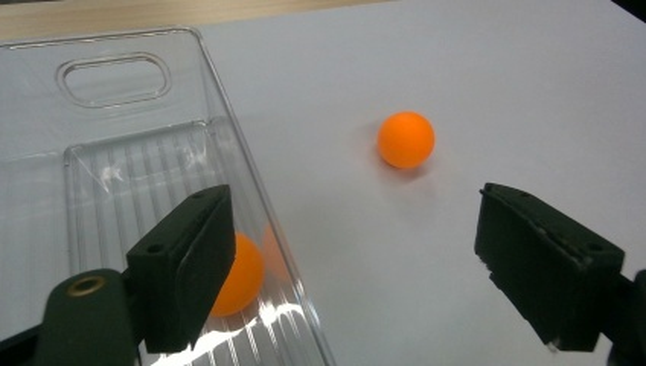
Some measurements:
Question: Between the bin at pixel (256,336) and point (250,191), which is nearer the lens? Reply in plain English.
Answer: In the comparison between point (250,191) and the bin at pixel (256,336), the closer to the camera is the bin at pixel (256,336).

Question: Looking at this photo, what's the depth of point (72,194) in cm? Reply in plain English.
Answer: Point (72,194) has a depth from the camera of 19.7 centimeters.

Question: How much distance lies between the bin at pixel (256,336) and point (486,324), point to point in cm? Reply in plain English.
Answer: Between the bin at pixel (256,336) and point (486,324), the distance is 13.1 centimeters.

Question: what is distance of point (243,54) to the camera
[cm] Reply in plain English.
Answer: By my estimate, point (243,54) is 28.8 centimeters from the camera.

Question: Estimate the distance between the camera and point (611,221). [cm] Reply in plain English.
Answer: By my estimate, point (611,221) is 24.7 centimeters from the camera.

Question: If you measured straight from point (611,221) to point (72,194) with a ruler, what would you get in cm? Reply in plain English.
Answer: Measured in 3D, the distance from point (611,221) to point (72,194) is 37.2 centimeters.

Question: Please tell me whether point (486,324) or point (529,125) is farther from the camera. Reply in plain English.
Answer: Between point (486,324) and point (529,125), the greater distance from the camera belongs to point (529,125).

